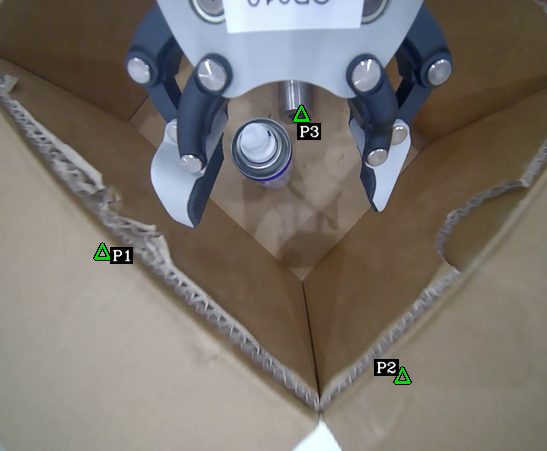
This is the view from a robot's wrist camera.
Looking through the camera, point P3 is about 21.8 cm away.
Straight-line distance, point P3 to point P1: 21.1 cm.
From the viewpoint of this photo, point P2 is 8.4 cm away.
